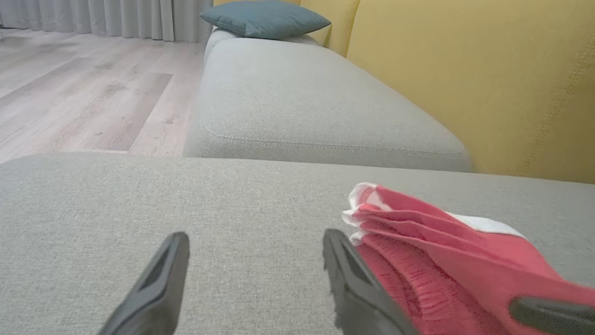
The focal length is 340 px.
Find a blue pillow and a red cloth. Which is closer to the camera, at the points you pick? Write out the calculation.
Blue pillow: pixel (270, 19), depth ≈ 152.3 cm
Red cloth: pixel (453, 271), depth ≈ 16.8 cm
Compare the depths: 16.8 < 152.3
Answer: red cloth
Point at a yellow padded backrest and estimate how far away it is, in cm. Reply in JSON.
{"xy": [540, 52], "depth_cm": 56.6}
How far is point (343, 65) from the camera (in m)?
1.126
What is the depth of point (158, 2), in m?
3.225
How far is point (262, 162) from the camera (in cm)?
44.8
